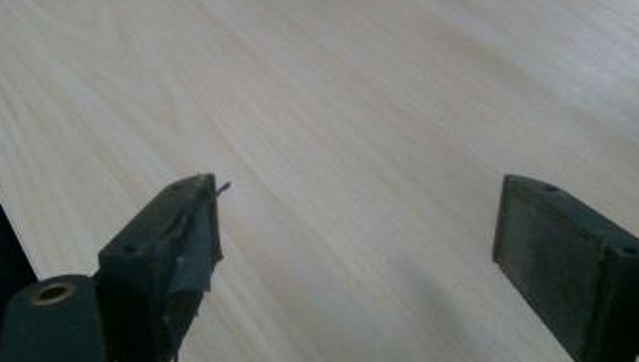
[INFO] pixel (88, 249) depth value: 133mm
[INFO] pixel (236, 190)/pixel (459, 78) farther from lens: pixel (459, 78)
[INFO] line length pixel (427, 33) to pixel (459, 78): 30mm
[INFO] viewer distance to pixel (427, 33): 186mm
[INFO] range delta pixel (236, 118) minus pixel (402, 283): 31mm
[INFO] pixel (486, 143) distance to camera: 155mm
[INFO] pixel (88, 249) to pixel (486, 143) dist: 144mm
